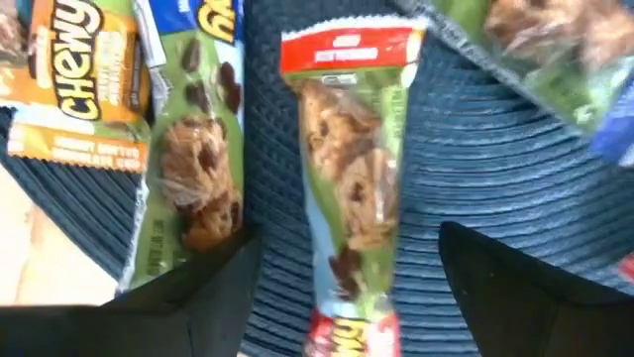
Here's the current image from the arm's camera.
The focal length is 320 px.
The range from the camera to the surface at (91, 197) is 4.4 in.
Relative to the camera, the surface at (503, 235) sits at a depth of 4.4 in.
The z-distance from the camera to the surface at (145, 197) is 3.7 in.
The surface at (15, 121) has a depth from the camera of 4.0 in.
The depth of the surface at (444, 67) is 4.1 in.
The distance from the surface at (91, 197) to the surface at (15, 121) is 1.3 in.
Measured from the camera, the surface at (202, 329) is 2.5 in away.
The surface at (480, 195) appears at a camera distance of 4.3 in.
